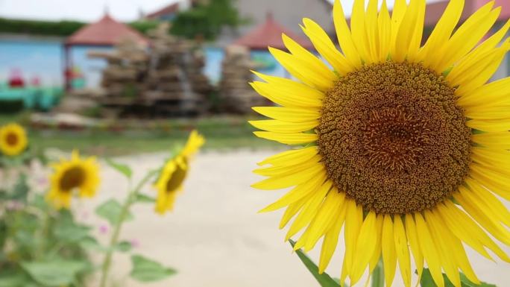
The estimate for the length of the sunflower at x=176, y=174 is 0.17 metres.
